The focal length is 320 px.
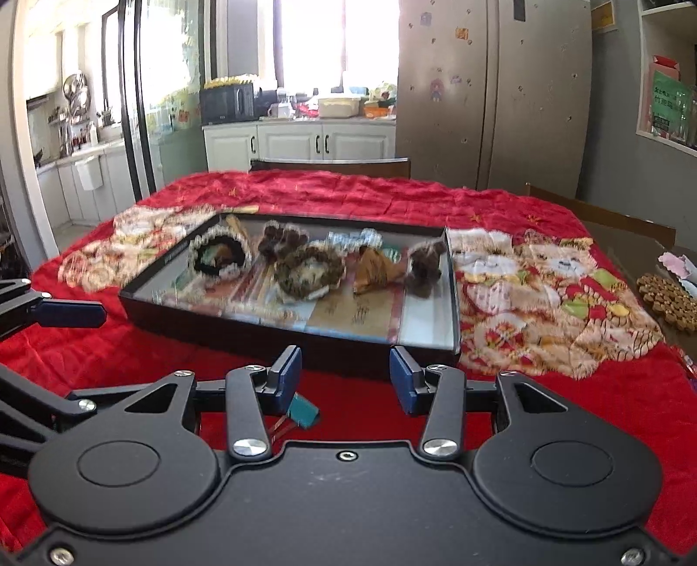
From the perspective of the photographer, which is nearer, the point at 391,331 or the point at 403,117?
the point at 391,331

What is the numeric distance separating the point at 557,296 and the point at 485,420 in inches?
8.40

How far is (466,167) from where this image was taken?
1362 mm

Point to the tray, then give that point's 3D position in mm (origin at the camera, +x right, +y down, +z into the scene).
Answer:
(279, 333), at (-50, 44, 237)

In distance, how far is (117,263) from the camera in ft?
1.321

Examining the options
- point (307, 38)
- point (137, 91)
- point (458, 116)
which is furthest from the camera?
point (307, 38)

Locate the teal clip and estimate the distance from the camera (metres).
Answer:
(304, 412), 0.210 metres

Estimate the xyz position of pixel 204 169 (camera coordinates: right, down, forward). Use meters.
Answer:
(-1.086, -0.803, 2.232)

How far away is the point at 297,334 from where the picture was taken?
0.765ft

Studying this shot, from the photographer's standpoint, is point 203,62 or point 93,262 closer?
point 93,262

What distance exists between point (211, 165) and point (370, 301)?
7.309ft

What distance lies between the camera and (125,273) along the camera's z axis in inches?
14.89

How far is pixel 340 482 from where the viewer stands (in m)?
0.048

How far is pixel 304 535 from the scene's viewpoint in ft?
0.115

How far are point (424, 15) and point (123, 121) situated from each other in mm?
1723

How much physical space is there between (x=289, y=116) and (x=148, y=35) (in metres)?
1.179

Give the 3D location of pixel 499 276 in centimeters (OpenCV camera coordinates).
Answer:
(18.4, 0.3, 36.1)

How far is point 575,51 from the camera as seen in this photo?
90.9 centimetres

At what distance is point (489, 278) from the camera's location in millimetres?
357
